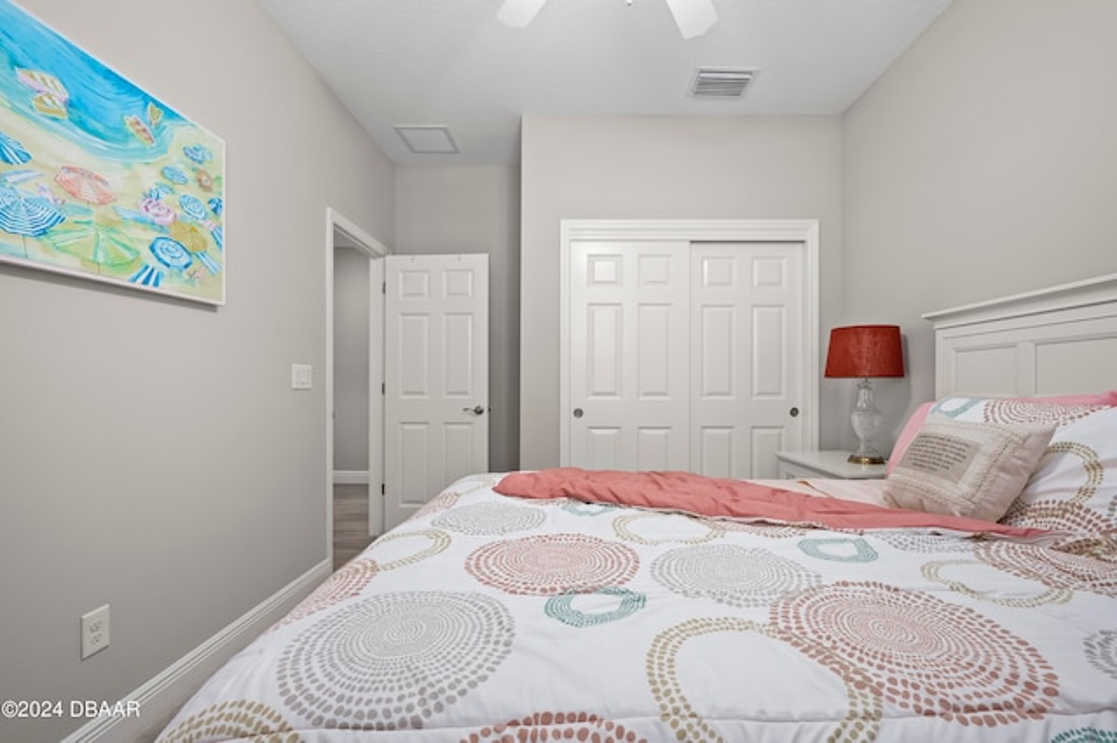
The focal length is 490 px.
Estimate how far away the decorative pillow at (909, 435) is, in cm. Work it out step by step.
Edge pixels: (933, 401), (886, 470)
Actual span: about 31.6 cm
Span in the image = sqrt((933 - 886)^2 + (470 - 401)^2) = 83 px
Distance = focal length * actual span / span in the image = 490 * 31.6 / 83 = 186.6 cm
